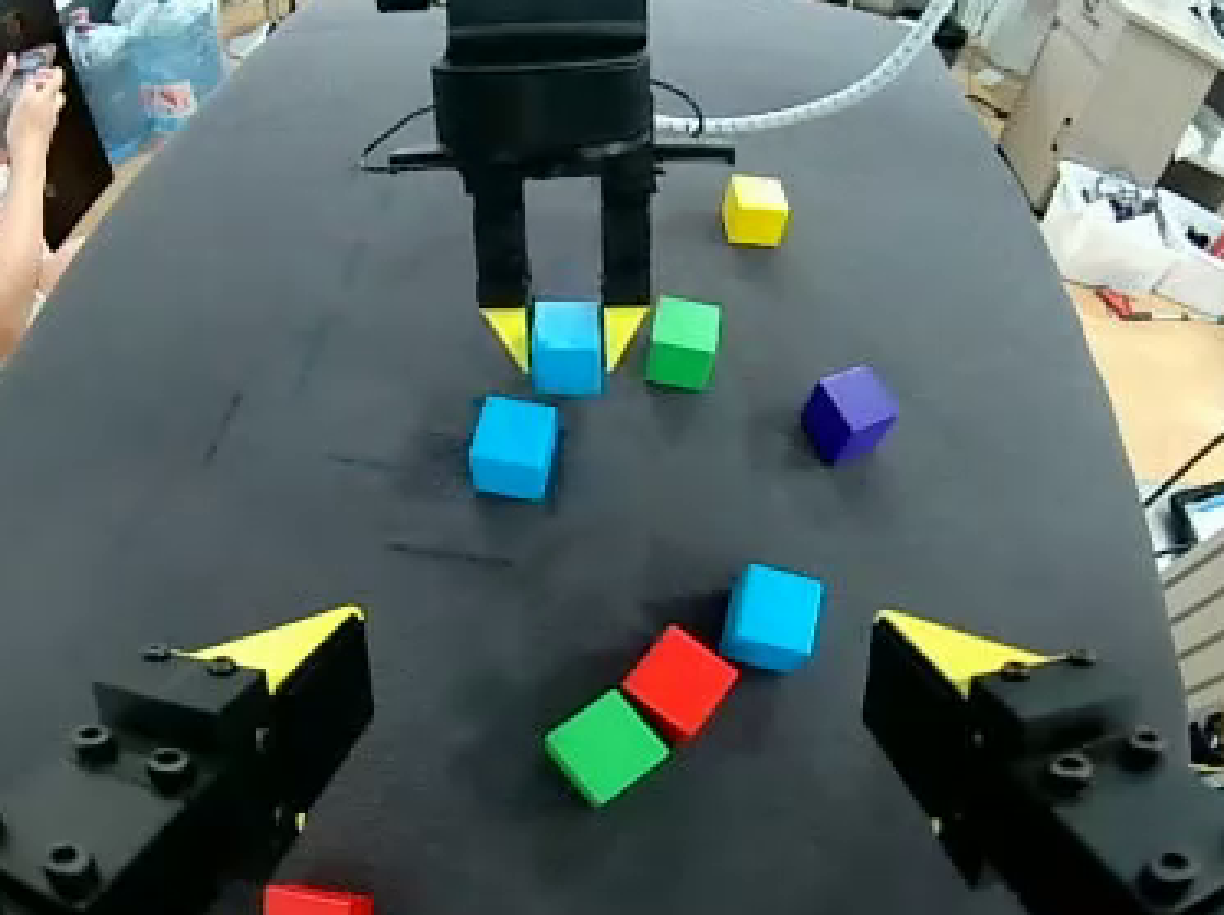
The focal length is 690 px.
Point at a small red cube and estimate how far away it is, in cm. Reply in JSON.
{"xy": [684, 680], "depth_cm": 22.2}
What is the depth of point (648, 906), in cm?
19.0
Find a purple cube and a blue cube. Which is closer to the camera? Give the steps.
Purple cube: at (851, 411), depth ≈ 29.7 cm
Blue cube: at (769, 631), depth ≈ 23.4 cm
Depths: 23.4 < 29.7
Closer to the camera: blue cube
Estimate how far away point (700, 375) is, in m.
0.327
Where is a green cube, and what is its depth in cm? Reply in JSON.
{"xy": [602, 746], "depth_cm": 20.5}
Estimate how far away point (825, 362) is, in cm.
35.6
